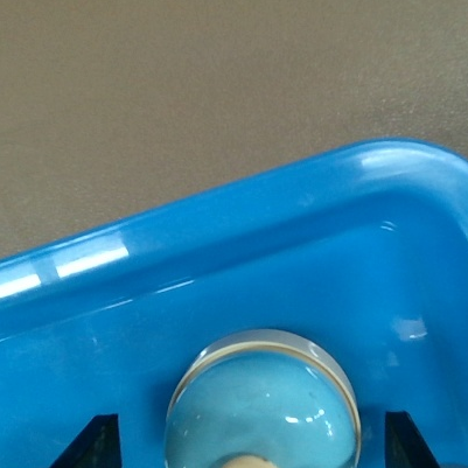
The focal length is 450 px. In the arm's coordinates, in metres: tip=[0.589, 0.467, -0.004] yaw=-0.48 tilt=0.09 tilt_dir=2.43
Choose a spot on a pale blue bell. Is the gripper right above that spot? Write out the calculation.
Pale blue bell: at (262, 435)
Where the gripper would land: (251, 420)
Gap right in the image ≈ 0.009 m
Gap up in the image ≈ 0.015 m (measured parallel to the ground, though from here the point appears below the landing spot)
Image right, in the arm's axes = (cos(yaw), sin(yaw)) = (cos(-0.48), sin(-0.48)) = (0.887, -0.462)
Image up, in the arm's axes = (-sin(yaw), cos(yaw)) = (0.462, 0.887)
Move = gap right · image right + gap up · image up = 0.009 · (0.887, -0.462) + 0.015 · (0.462, 0.887) = (0.015, 0.009) m
Target = tip + move = (0.589, 0.467) + (0.015, 0.009) = (0.604, 0.476) m
Distance to move = √(0.015² + 0.009²) = 0.017 m
Lined up (within 0.02 m)? 0.017 < 0.02, so yes
